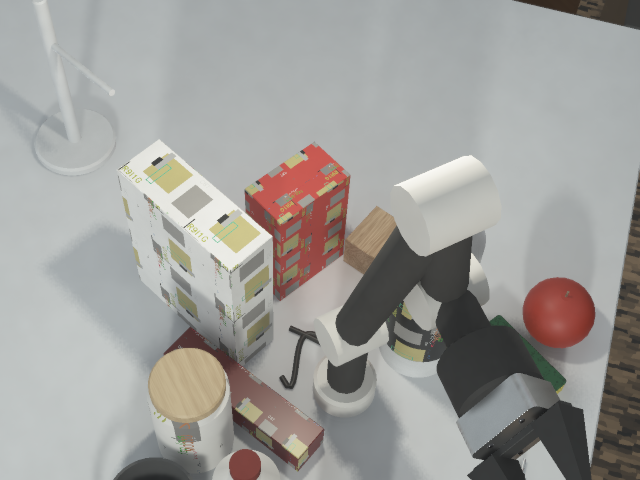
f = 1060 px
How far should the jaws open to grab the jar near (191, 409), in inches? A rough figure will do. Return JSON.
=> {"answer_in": 3}
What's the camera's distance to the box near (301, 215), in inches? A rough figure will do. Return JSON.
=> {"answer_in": 45}
